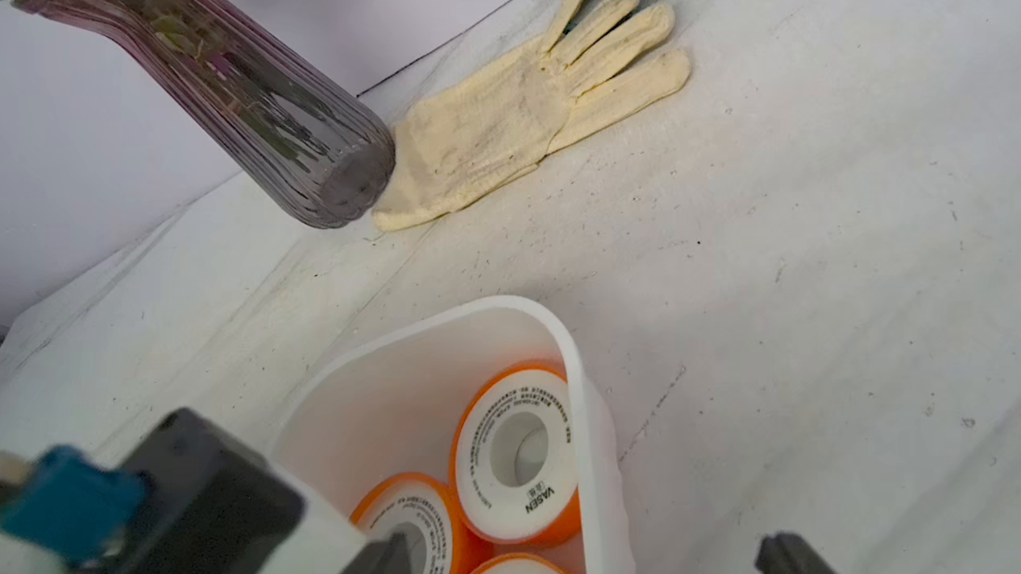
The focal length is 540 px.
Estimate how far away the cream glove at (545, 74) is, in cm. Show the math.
True size ≈ 23.5 cm
Endpoints: (396, 157), (669, 7)
Size in pixels = √((669 − 396)² + (157 − 7)²) = 311 px
Depth = focal length × true size ÷ size in pixels = 540 × 23.5 ÷ 311 = 40.8 cm
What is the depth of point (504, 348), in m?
0.259
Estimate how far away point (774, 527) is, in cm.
20.5
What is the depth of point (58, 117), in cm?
51.4
